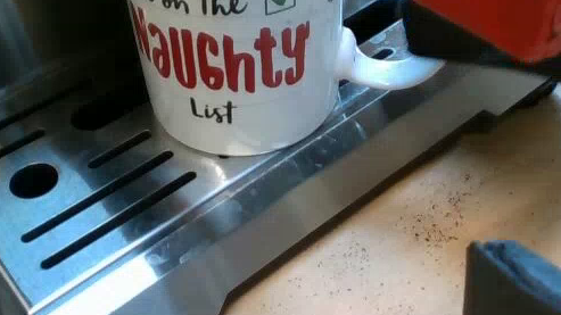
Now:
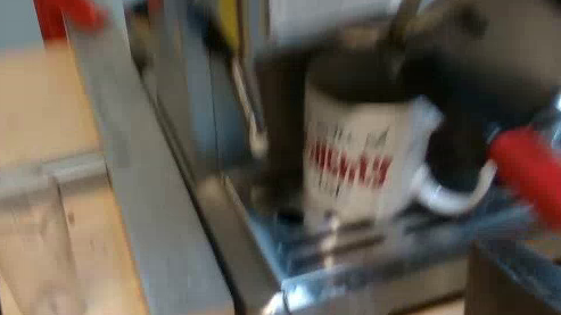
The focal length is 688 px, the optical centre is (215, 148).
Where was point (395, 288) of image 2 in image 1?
[232, 252]
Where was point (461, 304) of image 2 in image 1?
[335, 240]
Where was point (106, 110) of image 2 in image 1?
out of view
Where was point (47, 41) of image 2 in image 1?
out of view
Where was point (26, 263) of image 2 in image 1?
out of view
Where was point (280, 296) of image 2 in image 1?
out of view
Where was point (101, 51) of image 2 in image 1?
out of view
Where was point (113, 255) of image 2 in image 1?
out of view
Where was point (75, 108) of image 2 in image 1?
out of view
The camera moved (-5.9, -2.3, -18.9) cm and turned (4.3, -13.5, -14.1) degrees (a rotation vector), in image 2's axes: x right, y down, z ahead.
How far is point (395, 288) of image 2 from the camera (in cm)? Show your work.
Match in image 1: (232, 252)
Lens distortion: small
Without the rotation = (232, 252) rotated by (-4.3, 13.5, 14.1) degrees = (364, 331)
Disparity in y = 331 − 288 = 43 px
Pixels from centre = 331 − 148 = 183 px
Depth = (focal length × move down − pixels from centre × move ahead) / disparity = (688 × (-2.3) − 183 × (-18.9)) / 43 = (-1582.4 − (-3458.7)) / 43 = 1876.3 / 43 = 43.6 cm
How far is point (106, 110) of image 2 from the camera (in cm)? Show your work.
Match in image 1: out of view, so can't triangulate
Depth ≈ 58.4 cm
